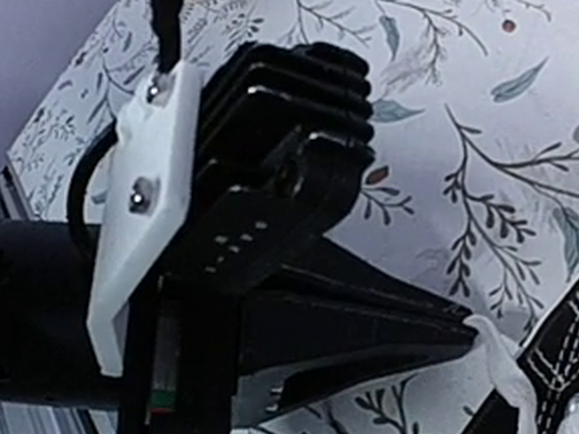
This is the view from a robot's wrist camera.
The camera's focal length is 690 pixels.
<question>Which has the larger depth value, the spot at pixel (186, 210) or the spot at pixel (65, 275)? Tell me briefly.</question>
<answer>The farther one is the spot at pixel (65, 275).</answer>
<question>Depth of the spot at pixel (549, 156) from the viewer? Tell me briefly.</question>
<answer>Its depth is about 9 in.</answer>
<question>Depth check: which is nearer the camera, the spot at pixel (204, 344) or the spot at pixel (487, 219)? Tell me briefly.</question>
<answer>Looks like the spot at pixel (204, 344).</answer>
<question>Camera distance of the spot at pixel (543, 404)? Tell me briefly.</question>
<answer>Its depth is about 6 in.</answer>
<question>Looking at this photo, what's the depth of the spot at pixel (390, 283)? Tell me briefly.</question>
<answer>About 8 in.</answer>
